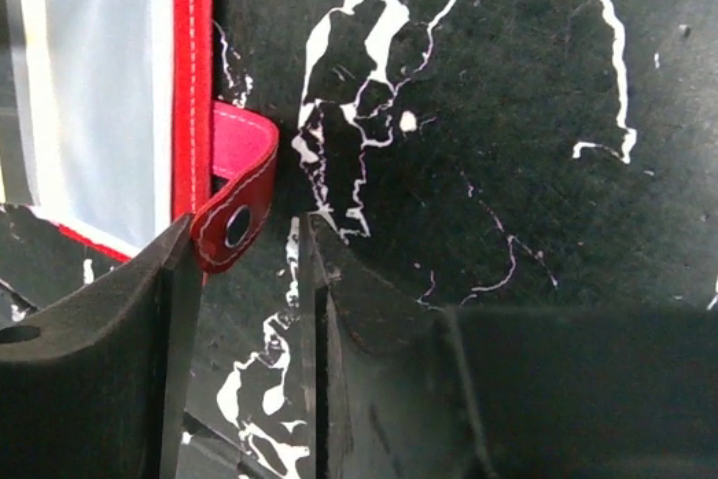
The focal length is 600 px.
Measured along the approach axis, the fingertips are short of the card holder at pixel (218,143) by 0.022 m.
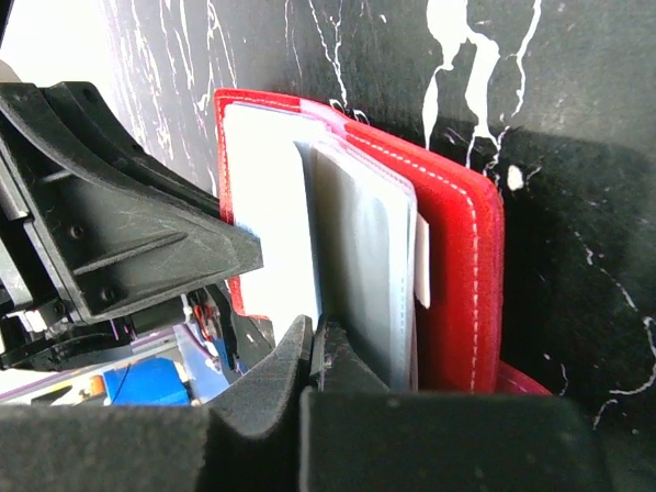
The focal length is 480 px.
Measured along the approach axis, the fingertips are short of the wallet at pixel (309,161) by 0.032 m.
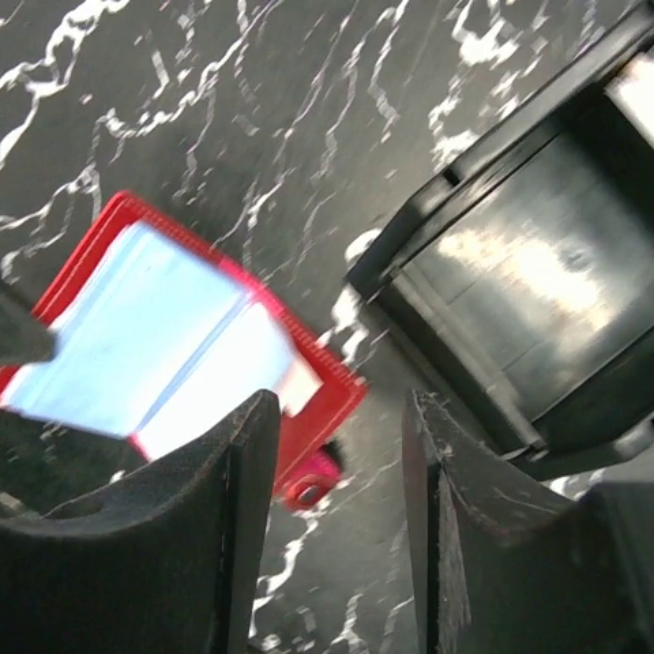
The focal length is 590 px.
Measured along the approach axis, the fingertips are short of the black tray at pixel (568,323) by 0.101 m.
